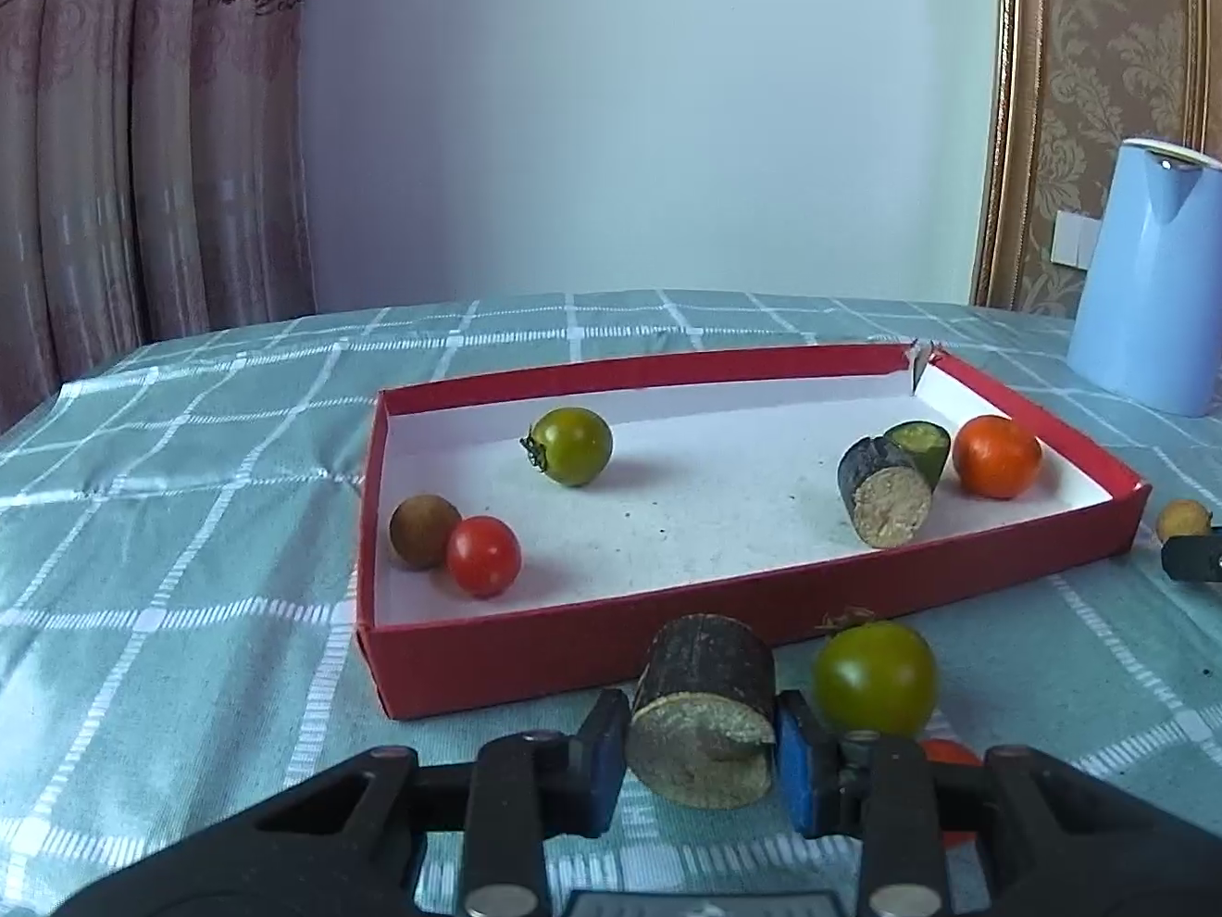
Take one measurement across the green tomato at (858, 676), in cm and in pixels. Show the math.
Real size ≈ 3.4 cm
Edge pixels: (811, 672), (938, 683)
Size in the image = √((938 - 811)² + (683 - 672)²) = 127 px
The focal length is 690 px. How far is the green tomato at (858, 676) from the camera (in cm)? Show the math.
Distance from the camera = focal length × real size / size in the image = 690 × 3.4 / 127 = 18.5 cm
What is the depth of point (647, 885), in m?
0.14
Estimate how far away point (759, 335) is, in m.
0.51
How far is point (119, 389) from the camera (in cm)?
40.1
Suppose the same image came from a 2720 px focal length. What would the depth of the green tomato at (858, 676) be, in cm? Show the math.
Distance from the camera = focal length × real size / size in the image = 2720 × 3.4 / 127 = 72.8 cm
